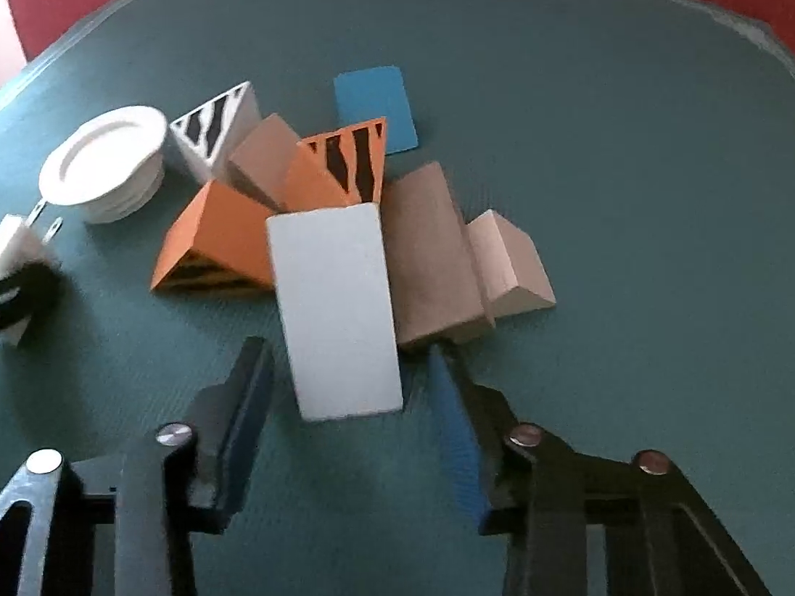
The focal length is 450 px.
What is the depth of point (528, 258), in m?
0.136
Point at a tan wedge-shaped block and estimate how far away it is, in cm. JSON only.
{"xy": [513, 276], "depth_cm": 12.4}
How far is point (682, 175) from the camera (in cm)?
16.8
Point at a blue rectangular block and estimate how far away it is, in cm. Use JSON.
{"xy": [368, 93], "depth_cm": 18.3}
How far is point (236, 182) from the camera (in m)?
0.162
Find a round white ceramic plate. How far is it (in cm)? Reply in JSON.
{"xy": [118, 141], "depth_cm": 18.5}
